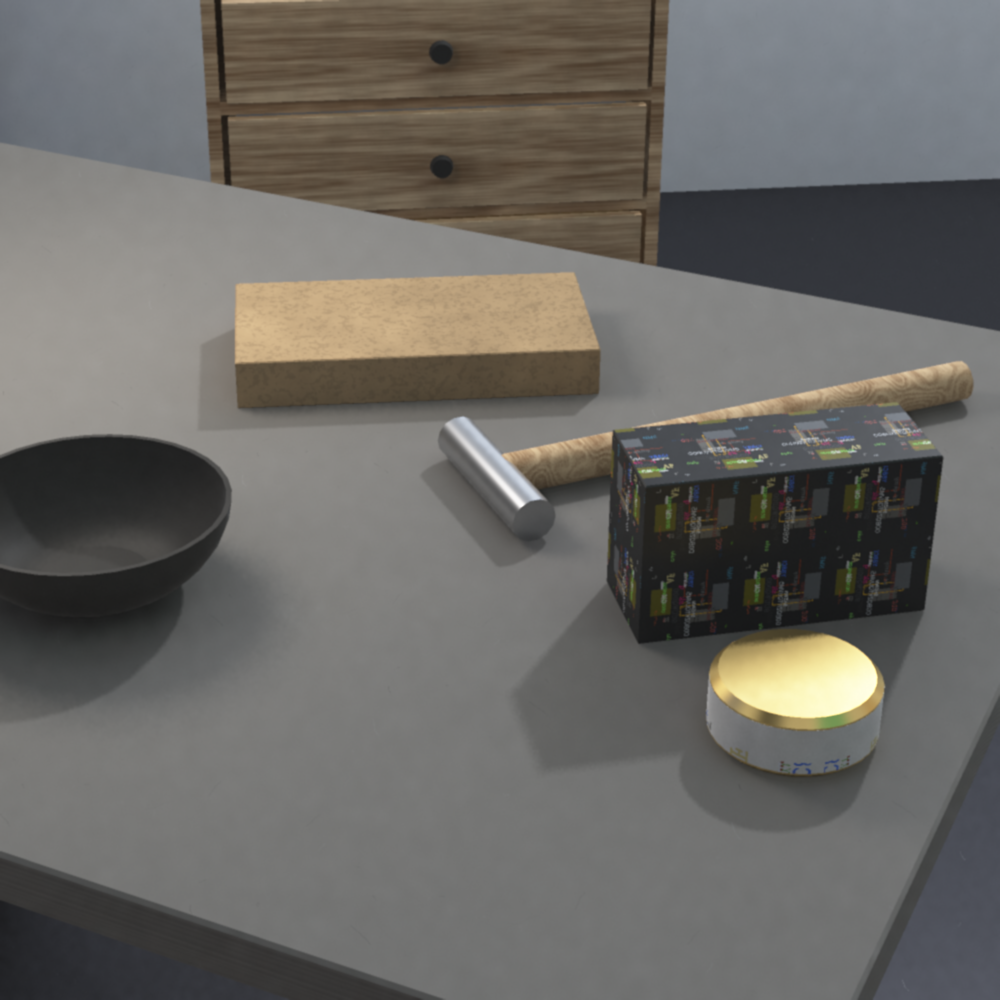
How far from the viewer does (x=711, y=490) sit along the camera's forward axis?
1101mm

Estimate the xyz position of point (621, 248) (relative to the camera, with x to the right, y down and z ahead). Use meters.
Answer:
(0.149, -0.308, 2.644)

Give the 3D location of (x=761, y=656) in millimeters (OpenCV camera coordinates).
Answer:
(129, 77, 1066)

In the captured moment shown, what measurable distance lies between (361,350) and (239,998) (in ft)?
2.856

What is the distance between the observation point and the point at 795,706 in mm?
1029

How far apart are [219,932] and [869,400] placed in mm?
592

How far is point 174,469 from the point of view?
4.012 ft

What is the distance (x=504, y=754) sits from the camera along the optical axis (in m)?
1.053

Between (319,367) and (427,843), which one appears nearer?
(427,843)

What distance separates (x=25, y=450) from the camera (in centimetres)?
121.5

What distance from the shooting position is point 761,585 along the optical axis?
113.7 cm

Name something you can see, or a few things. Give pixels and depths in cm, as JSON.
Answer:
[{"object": "can", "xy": [794, 702], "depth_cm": 103.2}]

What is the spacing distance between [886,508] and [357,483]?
0.327m

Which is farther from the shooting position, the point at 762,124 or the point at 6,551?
the point at 762,124

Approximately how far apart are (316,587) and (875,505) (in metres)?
0.305

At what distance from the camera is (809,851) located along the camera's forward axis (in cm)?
99.0

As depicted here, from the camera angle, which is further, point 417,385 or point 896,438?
point 417,385

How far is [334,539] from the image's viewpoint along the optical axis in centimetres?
123.0
